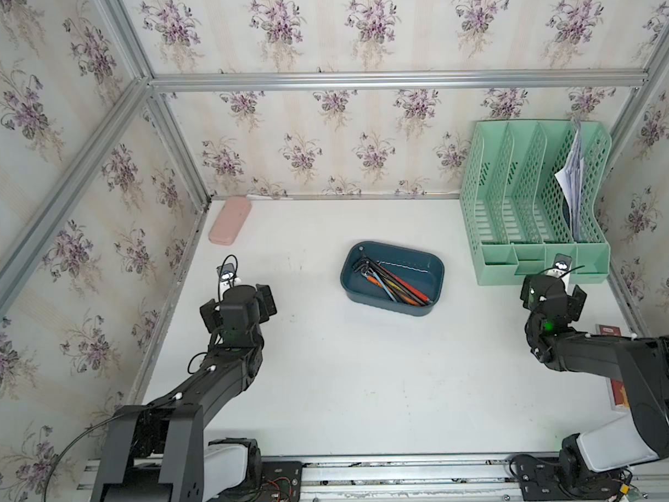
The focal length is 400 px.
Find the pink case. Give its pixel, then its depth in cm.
(234, 212), 115.7 cm
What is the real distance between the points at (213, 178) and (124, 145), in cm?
32.0
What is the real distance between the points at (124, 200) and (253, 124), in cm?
36.7
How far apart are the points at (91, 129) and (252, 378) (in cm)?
59.3
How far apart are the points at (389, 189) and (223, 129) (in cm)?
50.6
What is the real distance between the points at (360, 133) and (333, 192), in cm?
23.0
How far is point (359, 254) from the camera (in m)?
1.051
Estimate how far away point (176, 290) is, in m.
1.075
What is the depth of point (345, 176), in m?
1.224
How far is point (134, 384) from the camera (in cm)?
91.5
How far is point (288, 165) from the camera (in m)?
1.184
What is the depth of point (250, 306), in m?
0.700
